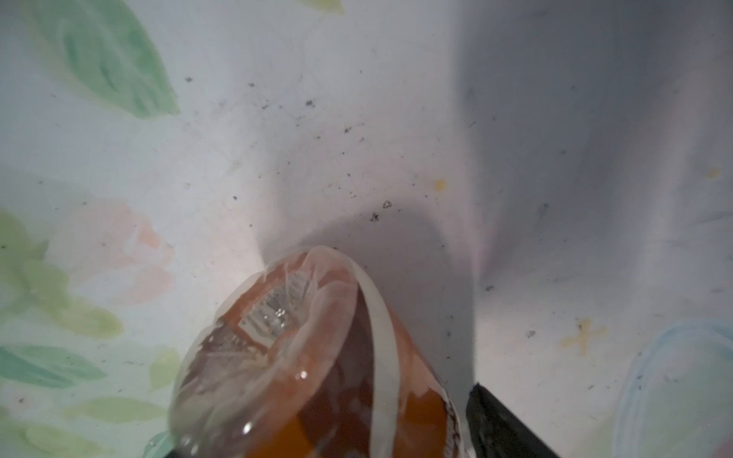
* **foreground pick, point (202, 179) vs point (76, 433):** point (202, 179)
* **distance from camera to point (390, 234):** 10.1 centimeters
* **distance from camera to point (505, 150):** 9.3 centimeters
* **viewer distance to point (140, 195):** 8.8 centimeters
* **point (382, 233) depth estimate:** 10.0 centimeters
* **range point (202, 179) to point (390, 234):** 6.9 centimeters
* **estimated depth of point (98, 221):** 9.0 centimeters
